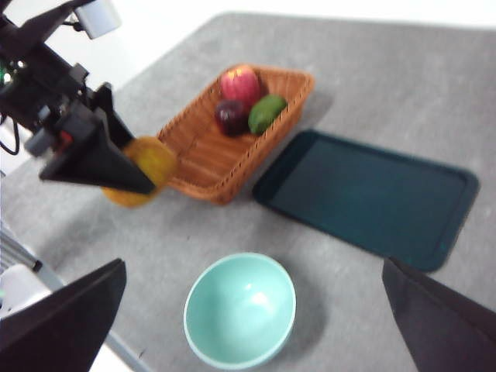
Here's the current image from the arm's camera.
[request] To grasp the purple fruit @ column 231, row 111, what opening width is needed? Answer in a sentence.
[reply] The estimated width of the purple fruit @ column 231, row 111 is 53 millimetres.
[request] Would you say the bowl @ column 240, row 309 or the wicker basket @ column 215, row 162 is farther from the camera? Answer in a sentence.
[reply] Of the bowl @ column 240, row 309 and the wicker basket @ column 215, row 162, the more remote from the camera is the wicker basket.
[request] What's the length of the vector from the green fruit @ column 271, row 105 to the purple fruit @ column 231, row 111? Answer in a sentence.
[reply] The green fruit @ column 271, row 105 and the purple fruit @ column 231, row 111 sit about 67 millimetres from each other.
[request] What is the distance between the bowl @ column 240, row 309 and the wicker basket @ column 215, row 162, measured point to point? Answer in a sentence.
[reply] distance from the bowl @ column 240, row 309 to the wicker basket @ column 215, row 162 is roughly 257 millimetres
